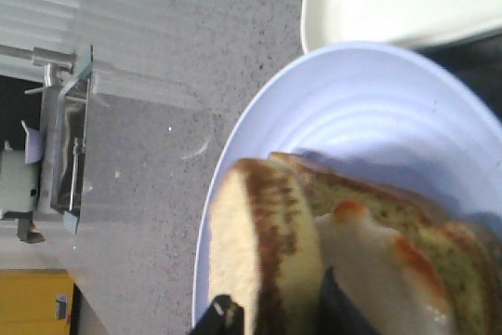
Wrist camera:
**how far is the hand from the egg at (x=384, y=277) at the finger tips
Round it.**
Approx. 0.04 m

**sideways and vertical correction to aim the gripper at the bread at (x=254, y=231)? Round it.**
Left: 0.01 m / up: 0.02 m

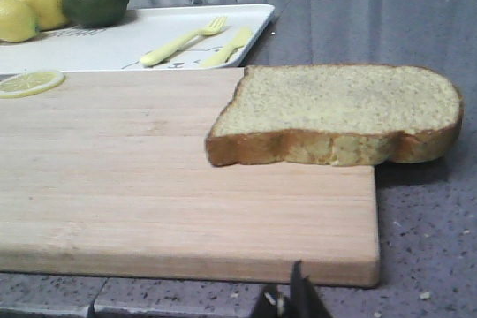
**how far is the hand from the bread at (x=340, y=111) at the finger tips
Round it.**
Approx. 0.16 m

